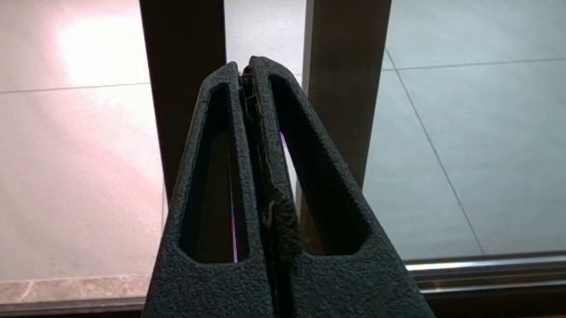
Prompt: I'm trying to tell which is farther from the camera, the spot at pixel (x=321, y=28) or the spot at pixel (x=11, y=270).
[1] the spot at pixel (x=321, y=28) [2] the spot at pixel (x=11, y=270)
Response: [2] the spot at pixel (x=11, y=270)

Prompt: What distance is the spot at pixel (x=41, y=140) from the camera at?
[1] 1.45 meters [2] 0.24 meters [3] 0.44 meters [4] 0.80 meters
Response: [1] 1.45 meters

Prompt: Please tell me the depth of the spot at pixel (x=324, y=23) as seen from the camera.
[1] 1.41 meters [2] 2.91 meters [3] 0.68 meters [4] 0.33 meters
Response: [3] 0.68 meters

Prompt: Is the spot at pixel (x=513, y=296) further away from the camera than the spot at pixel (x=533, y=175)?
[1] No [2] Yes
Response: [1] No

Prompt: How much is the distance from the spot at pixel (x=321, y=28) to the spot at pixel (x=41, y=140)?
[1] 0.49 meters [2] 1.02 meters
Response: [2] 1.02 meters

